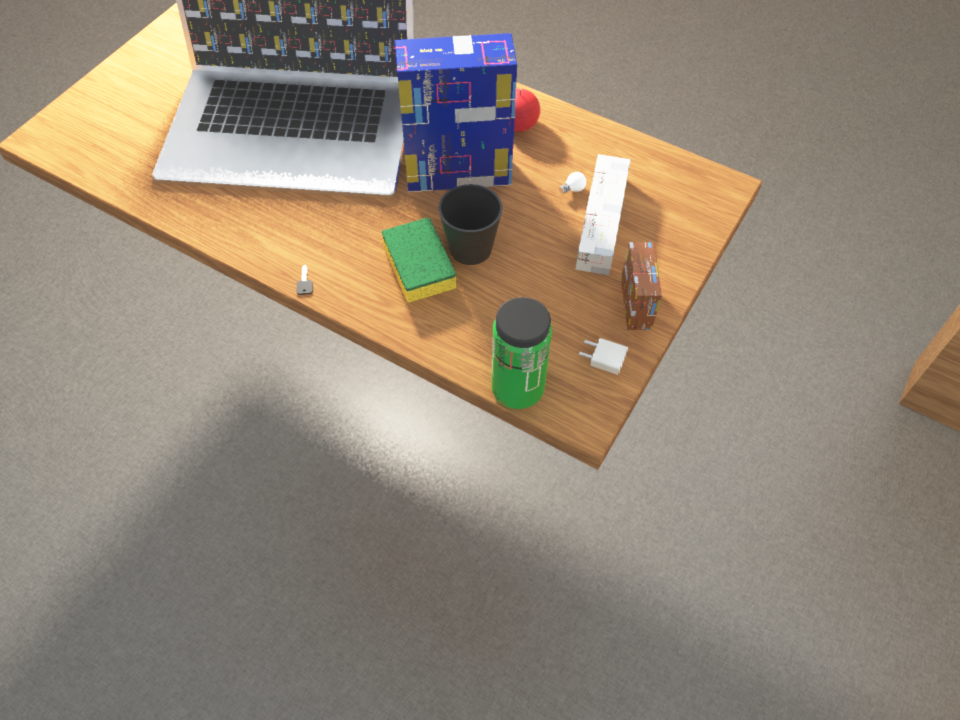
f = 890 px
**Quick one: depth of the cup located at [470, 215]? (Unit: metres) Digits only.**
1.18

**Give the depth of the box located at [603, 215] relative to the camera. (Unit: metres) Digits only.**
1.18

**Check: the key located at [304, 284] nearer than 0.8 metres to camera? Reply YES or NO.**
NO

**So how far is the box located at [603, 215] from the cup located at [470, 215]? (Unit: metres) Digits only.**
0.18

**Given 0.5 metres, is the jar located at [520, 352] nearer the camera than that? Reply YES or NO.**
NO

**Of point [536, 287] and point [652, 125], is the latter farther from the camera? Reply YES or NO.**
YES

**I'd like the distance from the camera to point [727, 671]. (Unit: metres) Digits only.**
1.81

